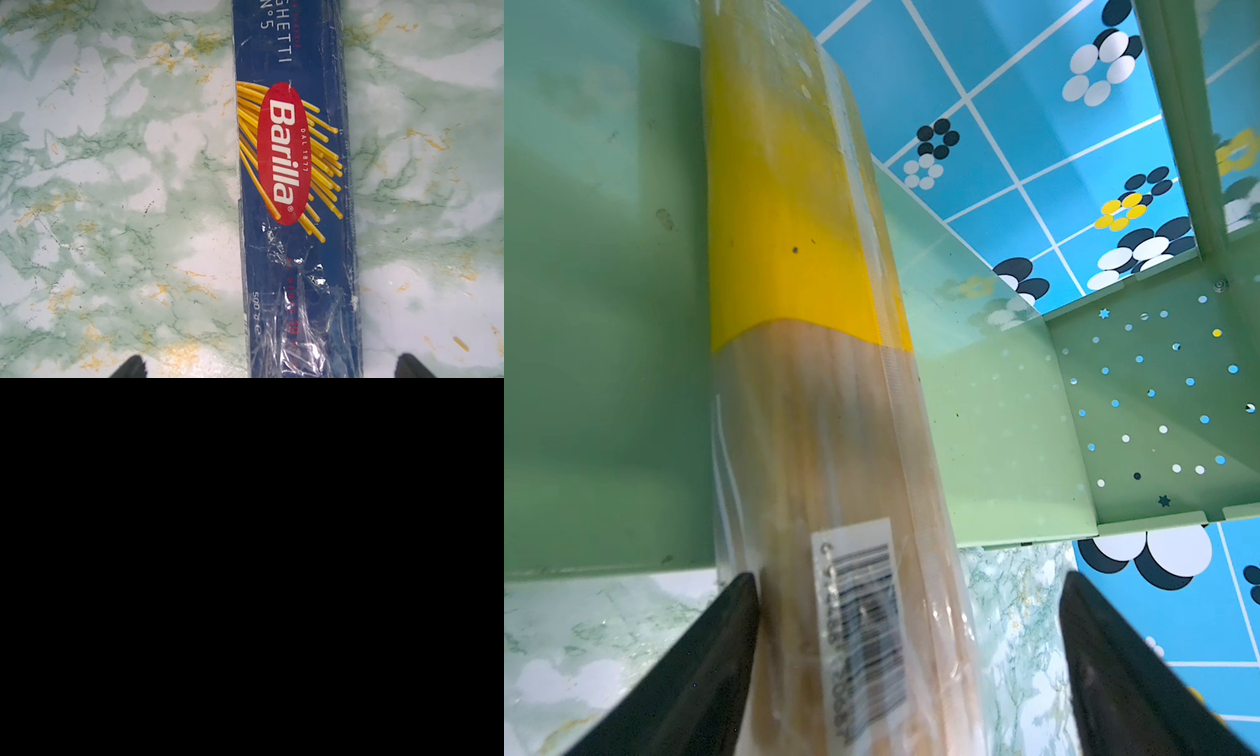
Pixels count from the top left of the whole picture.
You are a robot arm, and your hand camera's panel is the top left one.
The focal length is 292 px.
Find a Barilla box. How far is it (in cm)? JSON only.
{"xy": [294, 244], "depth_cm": 16.9}
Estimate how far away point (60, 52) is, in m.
0.282
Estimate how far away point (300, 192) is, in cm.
17.2
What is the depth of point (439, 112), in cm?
19.4
